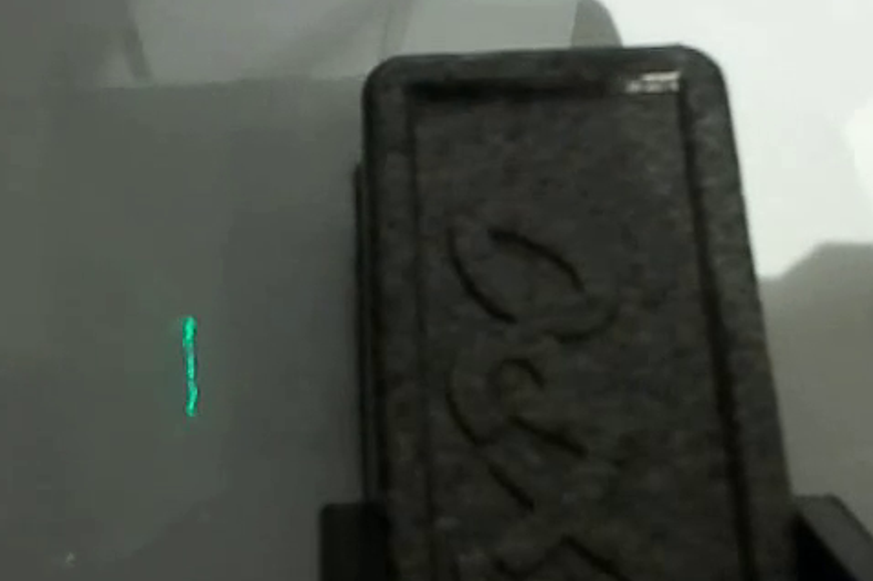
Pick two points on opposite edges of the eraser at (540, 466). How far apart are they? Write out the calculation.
Physical size ~ 4.8 cm
Edge pixels: (365, 489), (780, 437)
Apparent size = sqrt((780 - 365)**2 + (489 - 437)**2) = 418 px
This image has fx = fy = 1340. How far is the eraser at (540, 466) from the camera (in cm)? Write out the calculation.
Distance = focal length * physical size / apparent size = 1340 * 4.8 / 418 = 15.4 cm
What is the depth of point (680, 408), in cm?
15.7
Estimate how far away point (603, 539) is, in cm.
15.0
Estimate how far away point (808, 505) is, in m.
0.161
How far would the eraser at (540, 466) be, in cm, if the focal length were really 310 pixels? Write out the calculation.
Distance = focal length * physical size / apparent size = 310 * 4.8 / 418 = 3.6 cm
